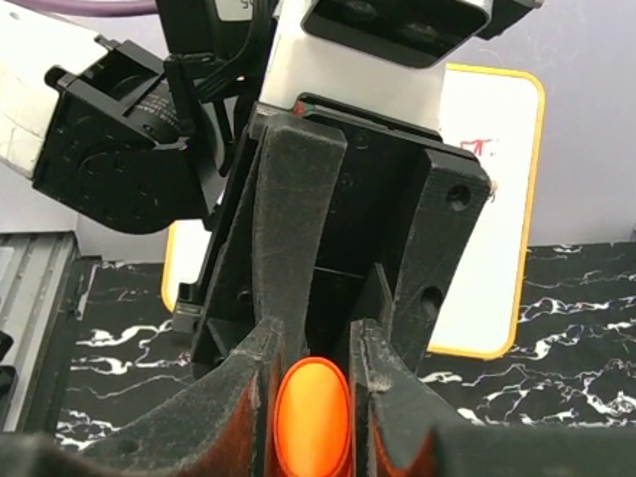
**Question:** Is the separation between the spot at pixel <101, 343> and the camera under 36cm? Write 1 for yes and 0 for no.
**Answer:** 0

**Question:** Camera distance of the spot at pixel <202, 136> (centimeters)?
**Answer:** 25.5cm

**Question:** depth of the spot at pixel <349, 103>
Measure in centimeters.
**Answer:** 18.1cm

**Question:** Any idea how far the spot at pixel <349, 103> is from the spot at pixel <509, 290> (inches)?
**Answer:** 17.4in

